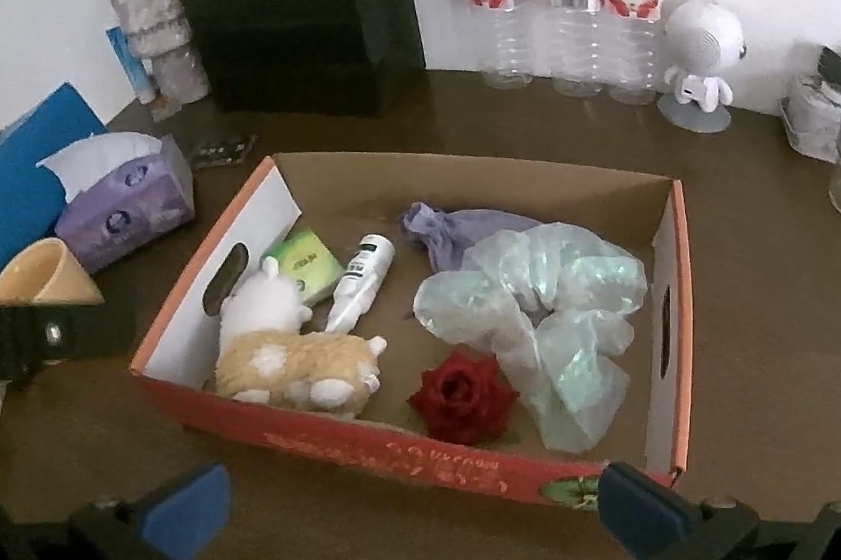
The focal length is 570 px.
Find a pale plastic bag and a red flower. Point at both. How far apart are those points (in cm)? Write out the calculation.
Pale plastic bag: pixel (544, 300), depth ≈ 34.1 cm
Red flower: pixel (463, 400), depth ≈ 32.7 cm
Offset in the image plane ≈ 7.8 cm
Depth offset = 34.1 − 32.7 = 1.4 cm
Straight-line distance = √(offset in the image plane² + depth offset²) = √(7.8² + 1.4²) = 7.9 cm
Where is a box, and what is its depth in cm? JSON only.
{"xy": [345, 196], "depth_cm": 46.9}
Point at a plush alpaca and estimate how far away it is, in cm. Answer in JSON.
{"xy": [269, 365], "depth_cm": 33.5}
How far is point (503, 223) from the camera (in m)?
0.413
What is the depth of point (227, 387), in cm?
33.3
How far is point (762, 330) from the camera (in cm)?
35.9
